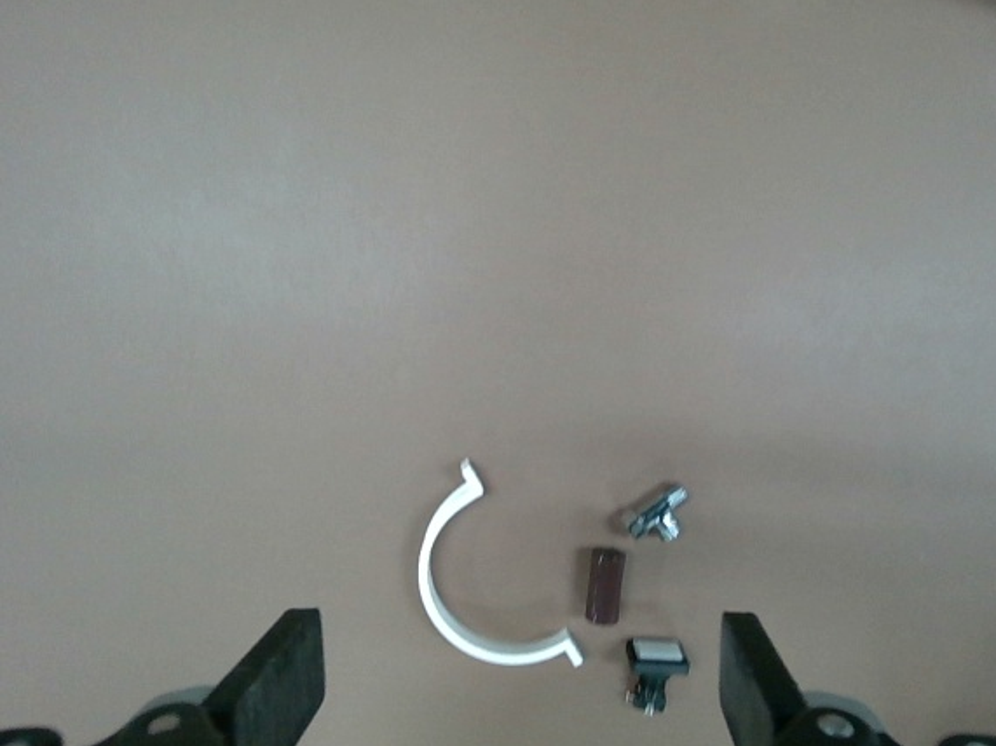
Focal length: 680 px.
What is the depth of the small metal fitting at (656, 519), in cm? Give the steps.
True size ≈ 5.5 cm
Edge pixels: (632, 536), (684, 501)
Size in pixels = sqrt((684 - 632)^2 + (536 - 501)^2) = 63 px
Depth = focal length * true size / size in pixels = 680 * 5.5 / 63 = 59.4 cm
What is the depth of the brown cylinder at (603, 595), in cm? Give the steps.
True size ≈ 6.5 cm
Edge pixels: (601, 623), (609, 547)
Size in pixels = sqrt((609 - 601)^2 + (623 - 547)^2) = 76 px
Depth = focal length * true size / size in pixels = 680 * 6.5 / 76 = 58.2 cm
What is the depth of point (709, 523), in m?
0.603
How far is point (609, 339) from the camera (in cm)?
57.8
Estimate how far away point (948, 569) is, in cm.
63.4
